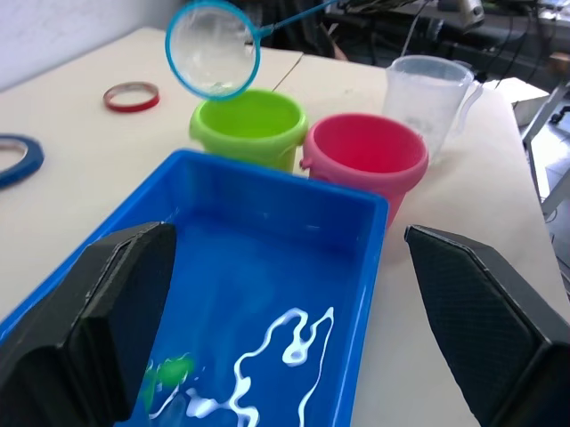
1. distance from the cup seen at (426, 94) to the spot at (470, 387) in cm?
36.9 centimetres
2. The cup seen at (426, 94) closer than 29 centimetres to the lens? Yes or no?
no
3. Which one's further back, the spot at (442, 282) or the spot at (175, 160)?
the spot at (175, 160)
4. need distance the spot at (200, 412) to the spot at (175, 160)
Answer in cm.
20.2 centimetres
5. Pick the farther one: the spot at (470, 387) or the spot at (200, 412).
the spot at (200, 412)
